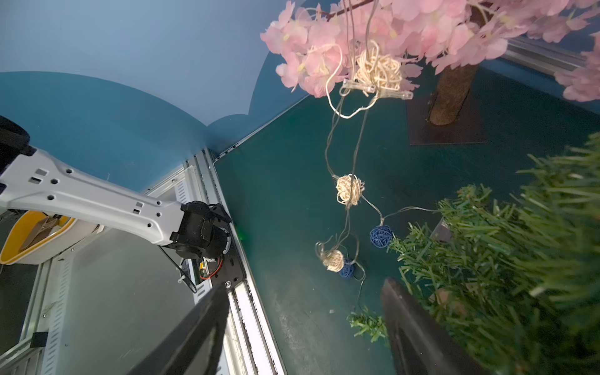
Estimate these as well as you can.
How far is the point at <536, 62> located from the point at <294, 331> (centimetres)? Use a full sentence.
In the real scene, the point at <536, 62> and the point at <294, 331> are separated by 70.8 centimetres, point to point.
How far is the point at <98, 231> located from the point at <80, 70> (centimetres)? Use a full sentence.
In the real scene, the point at <98, 231> and the point at <80, 70> are separated by 44.4 centimetres, point to point.
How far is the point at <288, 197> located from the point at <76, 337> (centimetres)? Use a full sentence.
In the real scene, the point at <288, 197> and the point at <76, 337> are separated by 57.0 centimetres, point to point.
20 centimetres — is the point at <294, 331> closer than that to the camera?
No
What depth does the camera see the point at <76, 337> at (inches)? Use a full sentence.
The point at <76, 337> appears at a camera distance of 19.0 inches.
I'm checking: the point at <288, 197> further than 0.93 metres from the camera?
No
